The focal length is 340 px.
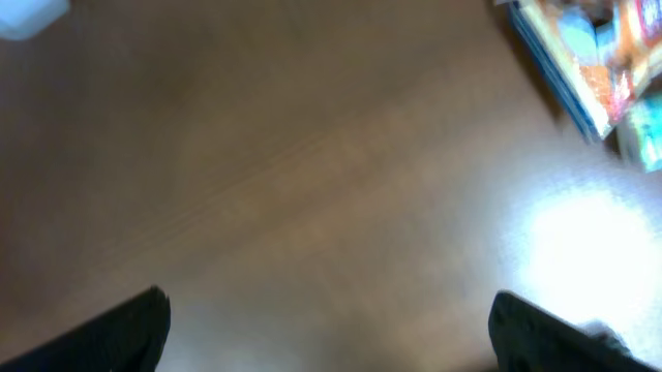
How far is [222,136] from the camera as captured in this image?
367 mm

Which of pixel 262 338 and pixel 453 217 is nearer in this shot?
pixel 453 217

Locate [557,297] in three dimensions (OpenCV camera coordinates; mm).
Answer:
(241, 118, 350)

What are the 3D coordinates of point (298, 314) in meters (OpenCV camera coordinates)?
(-0.034, 0.149, 0.384)

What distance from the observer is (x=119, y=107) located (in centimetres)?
37.7

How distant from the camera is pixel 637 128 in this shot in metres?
0.31

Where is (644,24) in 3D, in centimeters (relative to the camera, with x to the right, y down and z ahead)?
(25.9, -13.2, 27.4)

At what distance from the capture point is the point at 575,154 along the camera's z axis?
0.33 m

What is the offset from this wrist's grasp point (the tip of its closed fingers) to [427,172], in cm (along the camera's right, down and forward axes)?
(10.3, -4.8, 25.3)

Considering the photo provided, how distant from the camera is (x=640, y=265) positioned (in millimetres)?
336

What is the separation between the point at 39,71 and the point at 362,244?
1.368 ft

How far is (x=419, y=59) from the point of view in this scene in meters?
0.33

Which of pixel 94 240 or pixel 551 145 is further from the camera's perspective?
pixel 94 240

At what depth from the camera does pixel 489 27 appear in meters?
0.32

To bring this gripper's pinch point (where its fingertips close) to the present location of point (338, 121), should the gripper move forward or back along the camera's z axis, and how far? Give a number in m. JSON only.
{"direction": "forward", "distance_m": 0.256}

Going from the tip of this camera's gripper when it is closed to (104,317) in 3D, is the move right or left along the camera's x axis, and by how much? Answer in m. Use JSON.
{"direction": "left", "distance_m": 0.048}

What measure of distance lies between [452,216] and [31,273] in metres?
0.51

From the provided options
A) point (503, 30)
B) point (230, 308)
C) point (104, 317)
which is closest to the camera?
point (104, 317)

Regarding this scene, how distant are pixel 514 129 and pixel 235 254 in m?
0.33

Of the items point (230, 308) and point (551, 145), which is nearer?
point (551, 145)

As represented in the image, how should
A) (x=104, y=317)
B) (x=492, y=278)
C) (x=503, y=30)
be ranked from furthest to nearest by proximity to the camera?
(x=492, y=278) → (x=503, y=30) → (x=104, y=317)

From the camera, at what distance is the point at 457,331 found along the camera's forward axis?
0.37 meters

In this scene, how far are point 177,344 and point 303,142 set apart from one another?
292 millimetres

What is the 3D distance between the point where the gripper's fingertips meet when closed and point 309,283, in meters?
0.29

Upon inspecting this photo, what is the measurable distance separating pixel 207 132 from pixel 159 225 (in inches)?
4.90

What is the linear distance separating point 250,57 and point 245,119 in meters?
0.07

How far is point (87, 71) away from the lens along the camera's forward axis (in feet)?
1.23
